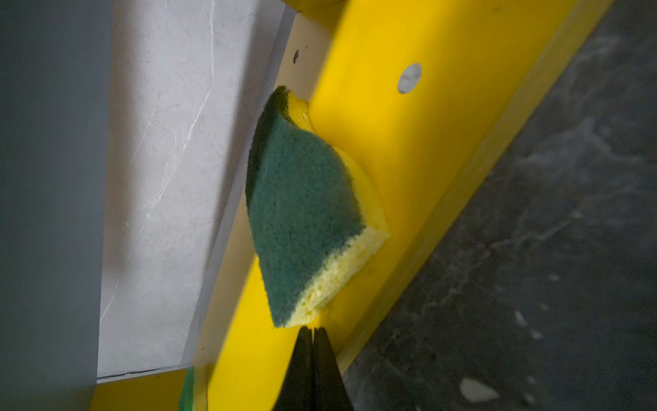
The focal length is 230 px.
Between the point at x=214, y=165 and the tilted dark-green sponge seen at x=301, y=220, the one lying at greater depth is the point at x=214, y=165.
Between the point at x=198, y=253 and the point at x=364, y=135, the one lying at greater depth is the point at x=198, y=253.
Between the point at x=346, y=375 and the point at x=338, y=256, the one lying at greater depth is the point at x=346, y=375.
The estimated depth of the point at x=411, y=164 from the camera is 77 mm.
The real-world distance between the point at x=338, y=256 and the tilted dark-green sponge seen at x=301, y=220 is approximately 22 mm.
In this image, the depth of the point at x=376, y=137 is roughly 90 mm.
